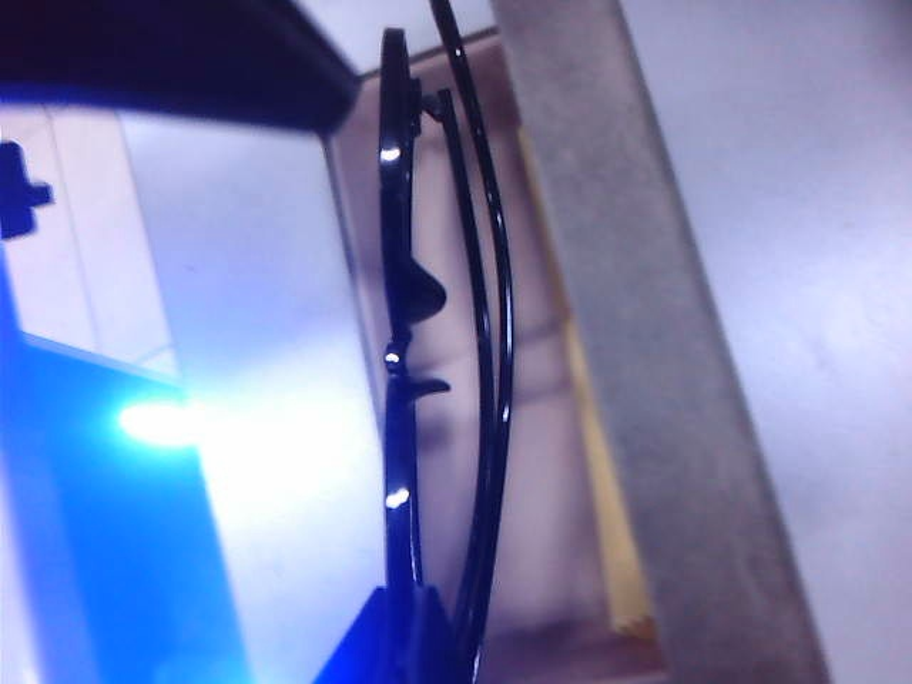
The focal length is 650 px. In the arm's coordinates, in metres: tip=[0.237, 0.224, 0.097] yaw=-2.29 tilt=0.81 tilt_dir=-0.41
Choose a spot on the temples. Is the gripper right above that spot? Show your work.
Temples: pixel (483, 358)
Where the gripper would land: (518, 547)
Offset right in the image: about -0.007 m
Offset up in the image: about 0.046 m
Image right, in the arm's axes = (cos(yaw), sin(yaw)) = (cos(-2.29), sin(-2.29)) = (-0.659, -0.752)
Image up, in the arm's axes = (-sin(yaw), cos(yaw)) = (0.752, -0.659)
Move = offset right * image right + offset up * image up = -0.007 * (-0.659, -0.752) + 0.046 * (0.752, -0.659) = (0.039, -0.025) m
Target = tip + move = (0.237, 0.224) + (0.039, -0.025) = (0.276, 0.199) m
Distance to move = sqrt(0.039^2 + (-0.025)^2) = 0.046 m
Lined up (within 0.02 m)? 0.046 >= 0.02, so no
